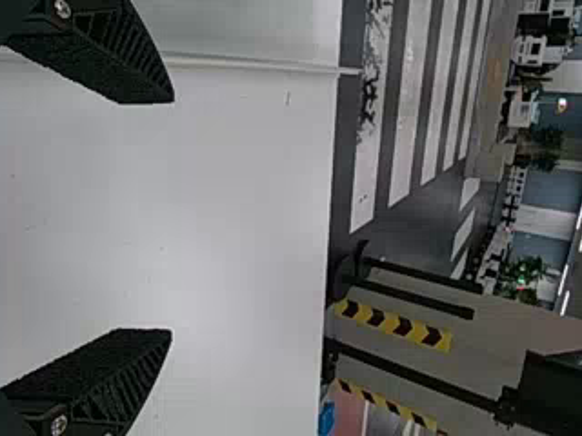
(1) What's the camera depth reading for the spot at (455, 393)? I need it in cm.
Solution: approximately 157 centimeters
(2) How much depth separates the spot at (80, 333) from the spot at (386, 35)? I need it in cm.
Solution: approximately 220 centimeters
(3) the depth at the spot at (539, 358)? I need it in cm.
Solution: approximately 150 centimeters
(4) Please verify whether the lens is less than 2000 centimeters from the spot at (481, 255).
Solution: yes
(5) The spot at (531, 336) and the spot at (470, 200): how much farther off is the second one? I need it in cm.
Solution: approximately 490 centimeters
